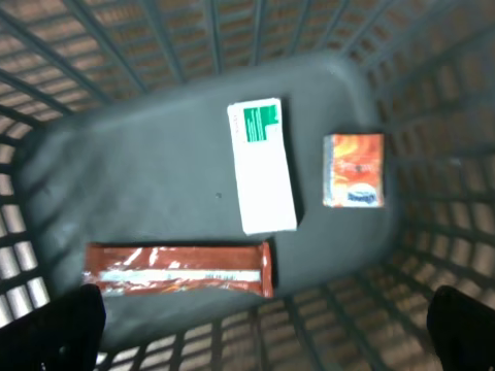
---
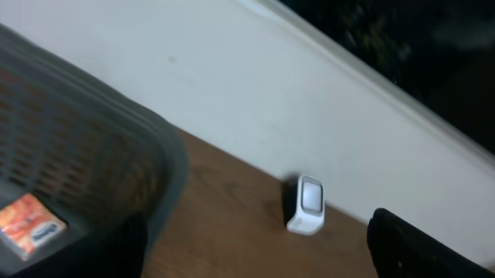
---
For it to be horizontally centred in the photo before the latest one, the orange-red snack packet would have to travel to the left.
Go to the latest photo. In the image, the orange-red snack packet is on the left.
